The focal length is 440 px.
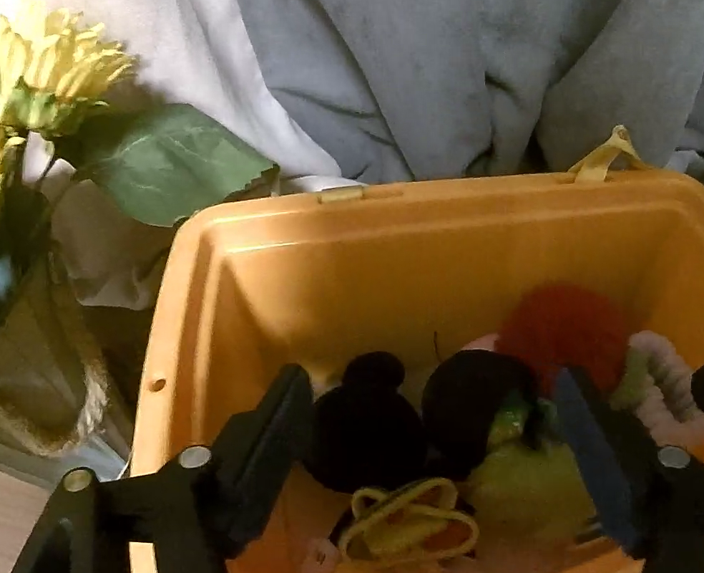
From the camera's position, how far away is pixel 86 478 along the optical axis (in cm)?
7.7

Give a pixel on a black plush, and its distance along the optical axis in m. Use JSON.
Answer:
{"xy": [367, 423], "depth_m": 0.217}

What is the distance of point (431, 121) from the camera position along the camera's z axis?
0.845 ft

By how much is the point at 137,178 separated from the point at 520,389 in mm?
210

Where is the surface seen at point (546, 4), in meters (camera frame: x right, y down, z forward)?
(0.109, -0.168, 0.203)

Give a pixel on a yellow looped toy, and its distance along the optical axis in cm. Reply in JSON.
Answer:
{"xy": [408, 521], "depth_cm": 17.4}

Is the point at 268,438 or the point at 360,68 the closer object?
the point at 268,438

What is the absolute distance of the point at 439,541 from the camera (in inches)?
6.88

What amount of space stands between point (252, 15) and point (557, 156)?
0.798 feet

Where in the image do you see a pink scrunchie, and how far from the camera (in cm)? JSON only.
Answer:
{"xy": [660, 392], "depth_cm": 19.7}

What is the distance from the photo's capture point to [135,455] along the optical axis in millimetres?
120

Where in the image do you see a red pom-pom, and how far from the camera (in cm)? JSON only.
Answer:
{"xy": [562, 325], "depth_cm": 21.6}

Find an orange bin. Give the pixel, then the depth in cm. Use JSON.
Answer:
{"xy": [367, 273], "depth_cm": 22.2}

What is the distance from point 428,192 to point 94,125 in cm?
17.3

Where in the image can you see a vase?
(27, 367)

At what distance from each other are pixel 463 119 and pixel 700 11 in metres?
0.169

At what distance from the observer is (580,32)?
21.2 centimetres

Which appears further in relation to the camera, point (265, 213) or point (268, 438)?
point (265, 213)

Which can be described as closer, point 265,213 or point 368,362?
point 265,213

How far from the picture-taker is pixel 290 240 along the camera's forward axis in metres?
0.205

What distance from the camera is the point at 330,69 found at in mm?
282

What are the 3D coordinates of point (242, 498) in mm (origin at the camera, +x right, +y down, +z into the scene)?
(-23, 41, 78)

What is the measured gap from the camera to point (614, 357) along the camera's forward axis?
205mm
